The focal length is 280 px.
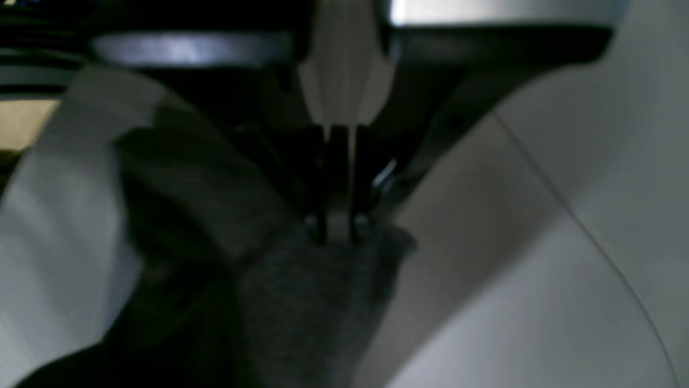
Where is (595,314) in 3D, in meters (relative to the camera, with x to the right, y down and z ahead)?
(0.137, 0.067, 0.157)

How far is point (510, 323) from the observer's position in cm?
16.7

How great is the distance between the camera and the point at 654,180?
14.3cm

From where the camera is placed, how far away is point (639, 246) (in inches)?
5.83

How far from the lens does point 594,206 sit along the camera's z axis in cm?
15.1

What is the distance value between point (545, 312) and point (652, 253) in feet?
0.204

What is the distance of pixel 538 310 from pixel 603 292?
0.034 metres

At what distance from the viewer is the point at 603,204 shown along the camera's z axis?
0.150 metres

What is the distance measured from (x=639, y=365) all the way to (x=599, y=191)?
10.9cm

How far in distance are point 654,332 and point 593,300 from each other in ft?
0.139

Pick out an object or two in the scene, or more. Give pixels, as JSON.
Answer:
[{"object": "grey fabric", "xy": [317, 306]}]

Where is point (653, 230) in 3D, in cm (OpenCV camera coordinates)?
(16.1, 1.9, 14.5)

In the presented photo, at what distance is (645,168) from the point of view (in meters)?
0.143

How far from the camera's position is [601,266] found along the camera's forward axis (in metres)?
0.155

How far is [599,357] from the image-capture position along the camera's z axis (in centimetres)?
15.9
